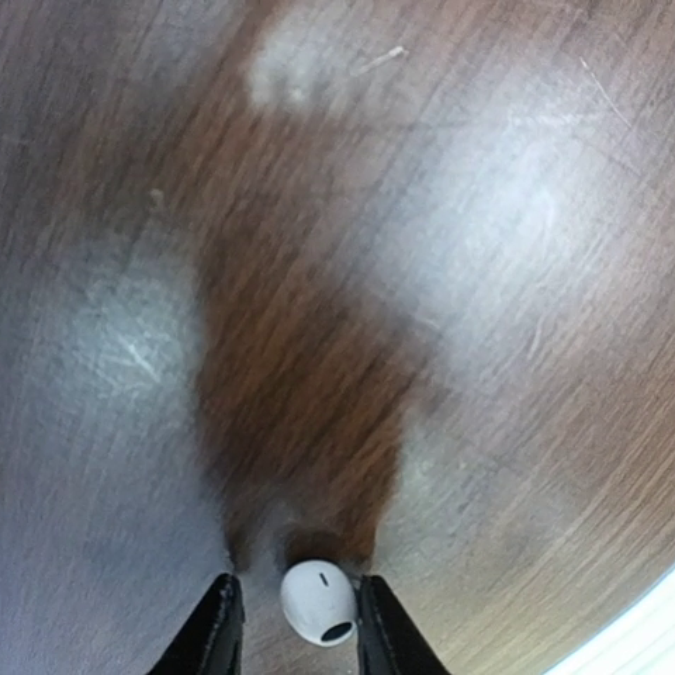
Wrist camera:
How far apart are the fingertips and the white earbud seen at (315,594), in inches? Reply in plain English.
The white earbud seen at (315,594) lies roughly 0.4 inches from the fingertips.
